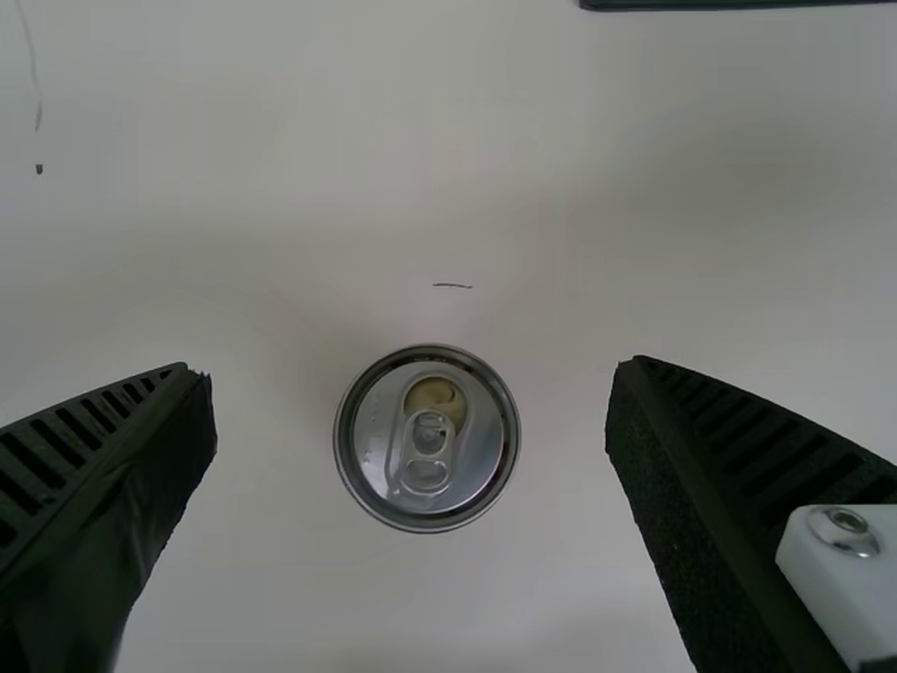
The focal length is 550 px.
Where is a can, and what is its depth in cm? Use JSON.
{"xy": [428, 421], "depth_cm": 30.6}
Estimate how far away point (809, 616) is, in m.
0.06
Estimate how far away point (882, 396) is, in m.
0.34
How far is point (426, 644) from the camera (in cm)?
28.4
